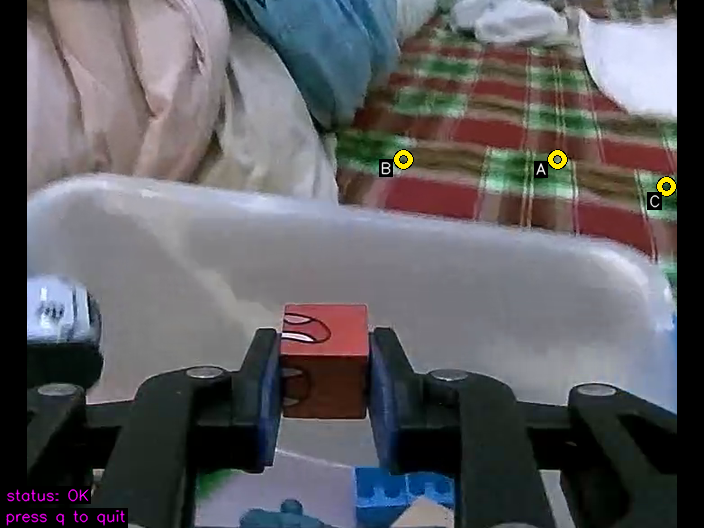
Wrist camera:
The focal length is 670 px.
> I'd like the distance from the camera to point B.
Approx. 63.0 centimetres.
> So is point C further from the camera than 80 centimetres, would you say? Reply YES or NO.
NO.
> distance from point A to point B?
Approx. 15.3 centimetres.
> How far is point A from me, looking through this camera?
Approx. 63.4 centimetres.
